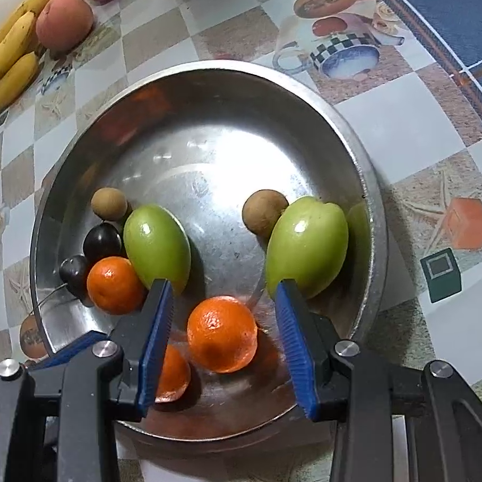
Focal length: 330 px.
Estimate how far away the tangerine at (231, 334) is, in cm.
16.0
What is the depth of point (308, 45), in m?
0.208
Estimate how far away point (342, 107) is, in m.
0.188
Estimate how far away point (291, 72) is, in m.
0.207
